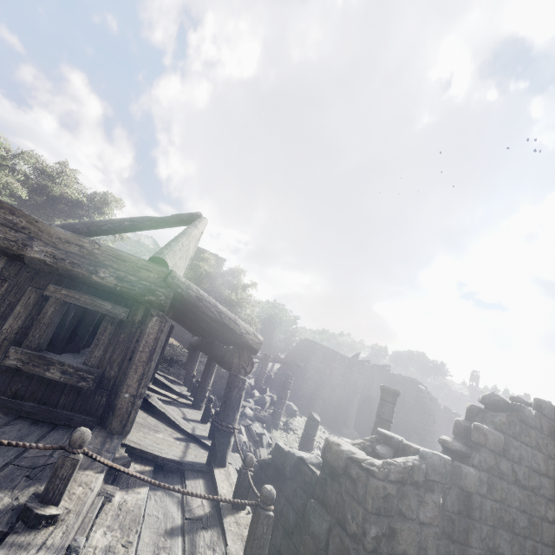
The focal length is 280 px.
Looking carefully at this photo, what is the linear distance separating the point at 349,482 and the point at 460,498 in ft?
7.63

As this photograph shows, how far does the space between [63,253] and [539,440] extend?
1058cm

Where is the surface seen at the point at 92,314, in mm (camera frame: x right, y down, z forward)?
(-7047, 1403, 10562)

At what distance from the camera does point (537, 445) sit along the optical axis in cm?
611

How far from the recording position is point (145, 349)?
5.08 m

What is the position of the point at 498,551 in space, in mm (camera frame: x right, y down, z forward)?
(4101, 5084, 5156)

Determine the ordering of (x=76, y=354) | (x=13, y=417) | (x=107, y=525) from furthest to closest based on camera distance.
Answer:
(x=76, y=354), (x=13, y=417), (x=107, y=525)

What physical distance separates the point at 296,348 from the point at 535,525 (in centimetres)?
2422

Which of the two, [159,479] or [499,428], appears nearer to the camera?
[159,479]

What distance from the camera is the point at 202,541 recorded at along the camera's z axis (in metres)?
3.39

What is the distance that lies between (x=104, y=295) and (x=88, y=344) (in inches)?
370

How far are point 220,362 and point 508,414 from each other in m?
6.47

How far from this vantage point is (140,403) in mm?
5020

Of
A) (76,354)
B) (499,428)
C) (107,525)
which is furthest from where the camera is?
(76,354)

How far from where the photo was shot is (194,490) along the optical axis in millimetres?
4453

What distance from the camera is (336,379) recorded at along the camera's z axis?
26.8m

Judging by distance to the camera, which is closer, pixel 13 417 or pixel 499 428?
pixel 13 417

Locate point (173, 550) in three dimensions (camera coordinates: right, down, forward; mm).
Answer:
(-1174, 3064, 3117)

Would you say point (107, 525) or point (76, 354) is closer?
point (107, 525)

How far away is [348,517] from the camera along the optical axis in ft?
13.7

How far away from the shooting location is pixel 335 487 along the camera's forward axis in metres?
4.63

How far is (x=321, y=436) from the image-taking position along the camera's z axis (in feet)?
56.1

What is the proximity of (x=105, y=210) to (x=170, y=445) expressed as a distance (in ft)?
66.9
